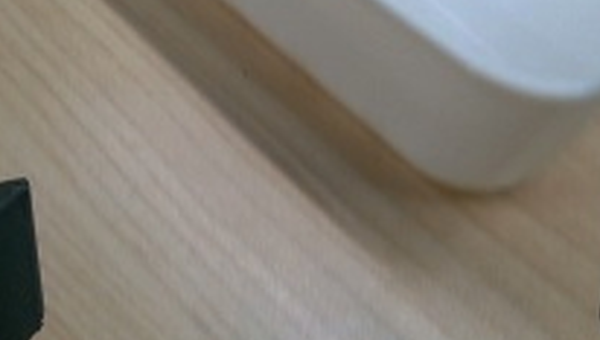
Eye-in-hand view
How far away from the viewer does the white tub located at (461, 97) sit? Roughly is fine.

12 centimeters.

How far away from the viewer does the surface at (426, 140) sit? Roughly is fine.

14 centimeters.

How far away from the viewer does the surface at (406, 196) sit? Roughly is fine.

16 centimeters.

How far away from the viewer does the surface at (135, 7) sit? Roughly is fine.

18 centimeters.

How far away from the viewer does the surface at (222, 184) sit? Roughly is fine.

15 centimeters.

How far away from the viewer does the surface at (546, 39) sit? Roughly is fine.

19 centimeters.

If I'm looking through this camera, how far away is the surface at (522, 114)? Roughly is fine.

12 centimeters.

